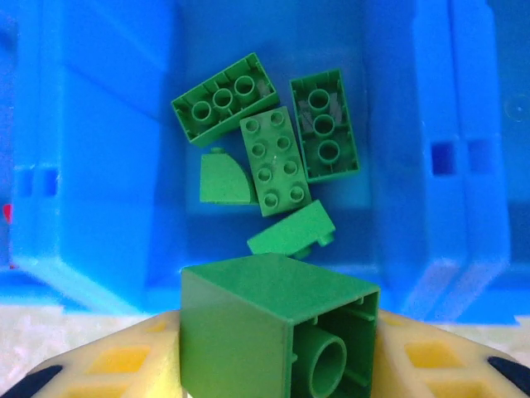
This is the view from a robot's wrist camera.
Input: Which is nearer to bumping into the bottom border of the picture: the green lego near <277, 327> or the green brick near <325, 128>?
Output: the green lego
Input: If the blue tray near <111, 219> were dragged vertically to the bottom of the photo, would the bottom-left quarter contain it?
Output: yes
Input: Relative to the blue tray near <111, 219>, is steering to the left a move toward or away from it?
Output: toward
